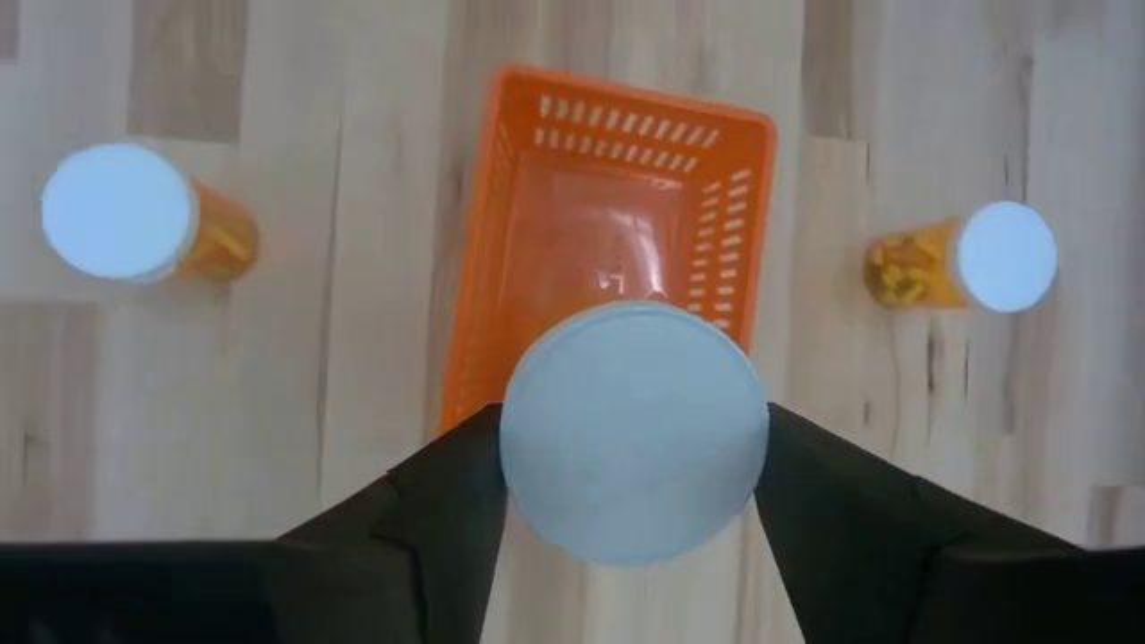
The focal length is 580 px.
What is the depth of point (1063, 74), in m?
0.309
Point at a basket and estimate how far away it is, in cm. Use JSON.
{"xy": [621, 188], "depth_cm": 27.6}
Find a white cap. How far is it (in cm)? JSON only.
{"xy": [634, 414], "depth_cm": 9.3}
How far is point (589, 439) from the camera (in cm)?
9.3
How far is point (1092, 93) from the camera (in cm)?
31.1
